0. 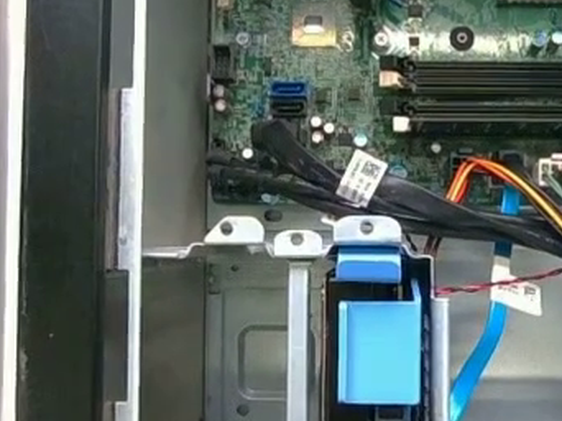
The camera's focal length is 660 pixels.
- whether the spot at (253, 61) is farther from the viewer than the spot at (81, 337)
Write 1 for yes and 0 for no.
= 1
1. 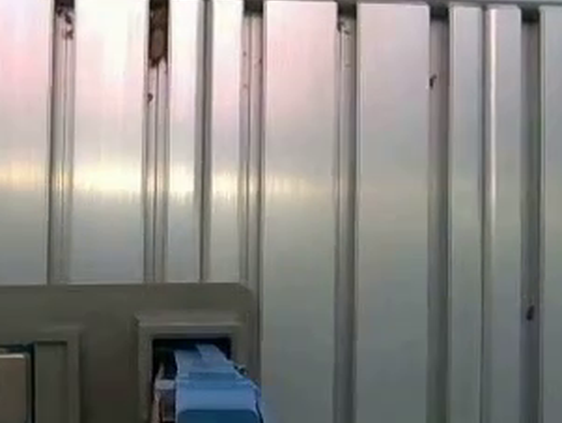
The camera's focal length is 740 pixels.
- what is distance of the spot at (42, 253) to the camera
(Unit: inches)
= 11.7
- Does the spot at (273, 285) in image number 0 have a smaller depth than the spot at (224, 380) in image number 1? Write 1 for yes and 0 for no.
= 0
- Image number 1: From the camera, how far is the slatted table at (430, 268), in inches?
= 12.8
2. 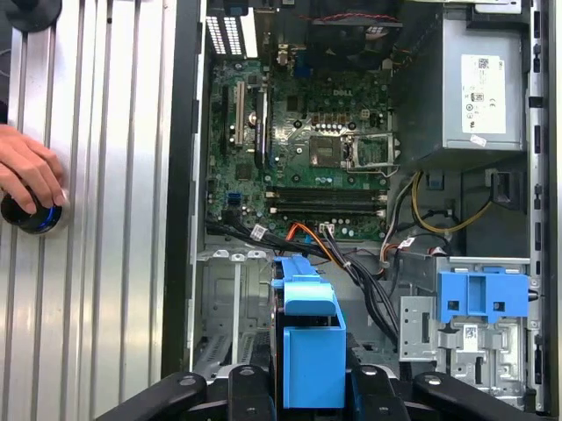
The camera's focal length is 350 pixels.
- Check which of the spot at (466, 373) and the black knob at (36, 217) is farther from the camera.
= black knob at (36, 217)
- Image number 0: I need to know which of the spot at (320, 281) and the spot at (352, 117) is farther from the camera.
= spot at (352, 117)
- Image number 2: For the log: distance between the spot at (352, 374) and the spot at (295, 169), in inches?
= 15.0
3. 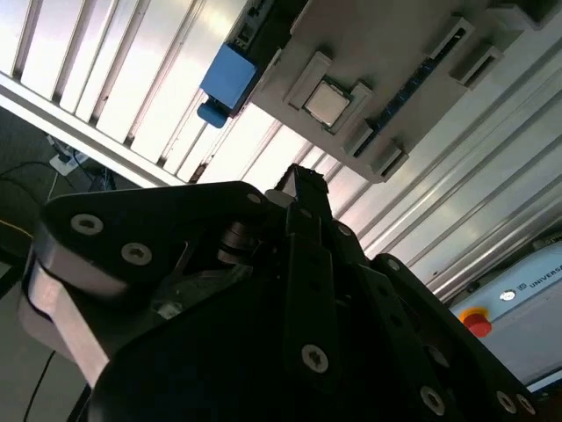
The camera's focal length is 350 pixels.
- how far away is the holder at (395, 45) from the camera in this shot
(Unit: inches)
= 12.1
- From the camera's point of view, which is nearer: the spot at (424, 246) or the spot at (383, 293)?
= spot at (383, 293)
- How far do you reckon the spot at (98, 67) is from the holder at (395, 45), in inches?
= 11.1
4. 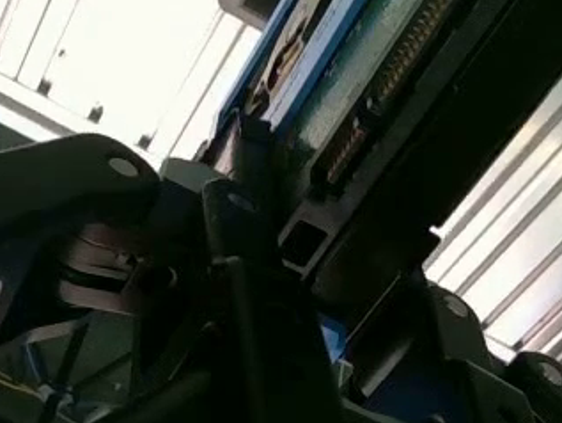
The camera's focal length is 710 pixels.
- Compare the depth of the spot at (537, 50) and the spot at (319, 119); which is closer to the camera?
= spot at (537, 50)
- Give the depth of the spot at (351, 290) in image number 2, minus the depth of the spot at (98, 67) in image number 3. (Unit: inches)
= 5.8
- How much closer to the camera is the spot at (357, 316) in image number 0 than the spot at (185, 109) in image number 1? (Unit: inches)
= 5.8
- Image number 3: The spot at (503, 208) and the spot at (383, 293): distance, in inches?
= 14.8
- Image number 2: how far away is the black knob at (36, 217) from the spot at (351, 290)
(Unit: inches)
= 16.7
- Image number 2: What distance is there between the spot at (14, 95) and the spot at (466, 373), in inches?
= 26.2
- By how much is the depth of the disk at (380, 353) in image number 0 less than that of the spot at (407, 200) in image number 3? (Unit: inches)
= 9.1
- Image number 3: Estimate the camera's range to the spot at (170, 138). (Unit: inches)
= 14.6
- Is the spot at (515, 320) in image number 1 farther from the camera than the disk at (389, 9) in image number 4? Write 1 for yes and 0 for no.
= 1
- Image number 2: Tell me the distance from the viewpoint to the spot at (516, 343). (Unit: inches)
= 12.7
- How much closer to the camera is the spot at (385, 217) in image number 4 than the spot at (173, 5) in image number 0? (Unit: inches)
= 5.6
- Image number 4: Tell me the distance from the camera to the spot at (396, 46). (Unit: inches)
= 4.5
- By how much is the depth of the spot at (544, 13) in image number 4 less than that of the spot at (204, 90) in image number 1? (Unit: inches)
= 8.4
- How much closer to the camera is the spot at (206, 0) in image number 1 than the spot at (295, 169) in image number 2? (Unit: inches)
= 6.1
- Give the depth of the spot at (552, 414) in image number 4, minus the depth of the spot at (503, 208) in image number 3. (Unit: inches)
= -11.0
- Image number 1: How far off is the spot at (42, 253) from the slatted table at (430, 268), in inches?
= 6.5
